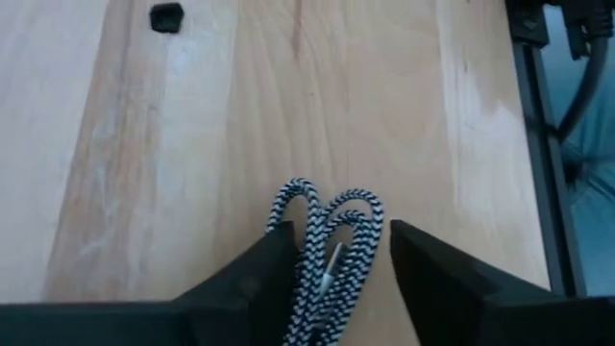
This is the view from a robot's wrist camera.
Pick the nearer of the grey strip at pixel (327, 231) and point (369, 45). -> The grey strip at pixel (327, 231).
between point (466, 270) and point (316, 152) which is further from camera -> Point (316, 152).
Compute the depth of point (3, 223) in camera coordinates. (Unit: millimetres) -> 82 mm.
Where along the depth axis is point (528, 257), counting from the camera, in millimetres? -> 111 mm.
